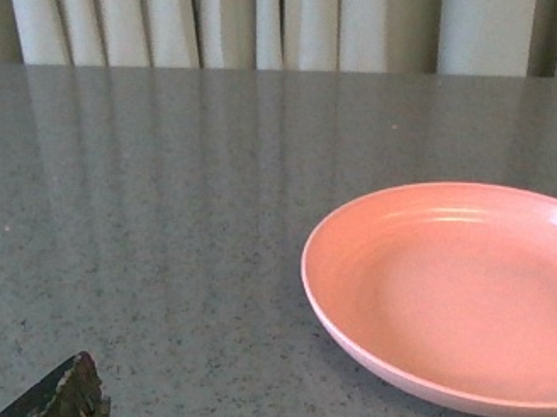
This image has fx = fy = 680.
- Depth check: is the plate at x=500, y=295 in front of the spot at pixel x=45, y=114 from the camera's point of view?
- yep
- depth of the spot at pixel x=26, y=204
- 47.0 cm
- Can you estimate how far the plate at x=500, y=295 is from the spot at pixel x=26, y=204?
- 31.6 cm
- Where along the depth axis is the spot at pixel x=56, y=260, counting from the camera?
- 40.7 cm
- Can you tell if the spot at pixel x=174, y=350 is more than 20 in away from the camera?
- nope
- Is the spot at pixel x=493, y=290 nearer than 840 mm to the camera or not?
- yep
